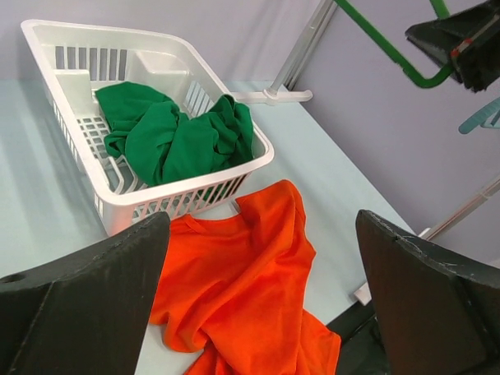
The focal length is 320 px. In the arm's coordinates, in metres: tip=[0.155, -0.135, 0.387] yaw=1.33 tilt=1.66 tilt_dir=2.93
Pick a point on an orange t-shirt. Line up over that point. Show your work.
Orange t-shirt: at (229, 300)
Where the gripper would land: below the picture
Gap right in the picture ~ 0.084 m
Gap up in the picture ~ 0.114 m
Picture right, in the arm's axes = (cos(yaw), sin(yaw)) = (cos(1.33), sin(1.33)) = (0.238, 0.971)
Picture up, in the arm's axes = (-sin(yaw), cos(yaw)) = (-0.971, 0.238)
Move = gap right * picture right + gap up * picture up = 0.084 * (0.238, 0.971) + 0.114 * (-0.971, 0.238) = (-0.091, 0.109) m
Goal = tip + move = (0.155, -0.135) + (-0.091, 0.109) = (0.064, -0.026) m
Distance to move = sqrt((-0.091)**2 + 0.109**2) = 0.142 m
Lined up already (within 0.02 m)? 0.142 >= 0.02, so no
